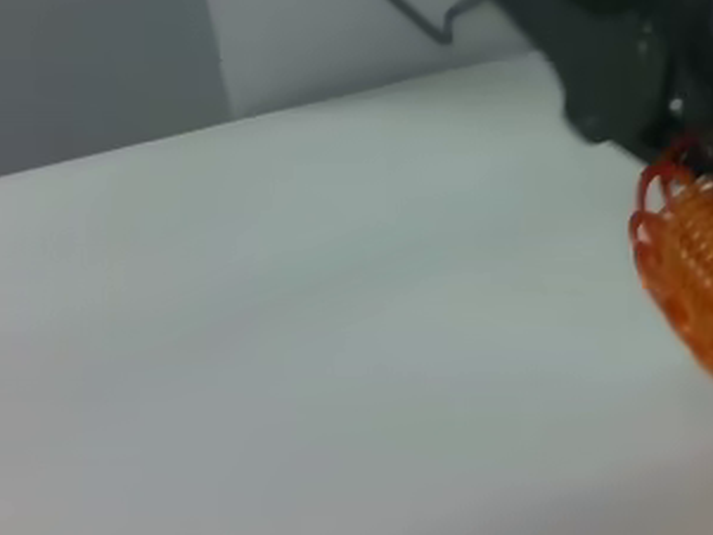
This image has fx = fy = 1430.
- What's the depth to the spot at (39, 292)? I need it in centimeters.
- ~70.7 cm
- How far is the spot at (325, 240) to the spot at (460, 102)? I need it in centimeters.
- ~18.9 cm
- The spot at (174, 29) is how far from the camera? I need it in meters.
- ~1.220 m
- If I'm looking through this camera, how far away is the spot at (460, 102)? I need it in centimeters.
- ~85.0 cm
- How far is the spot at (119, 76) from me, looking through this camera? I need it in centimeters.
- ~123.1 cm
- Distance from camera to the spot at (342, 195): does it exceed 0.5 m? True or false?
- true
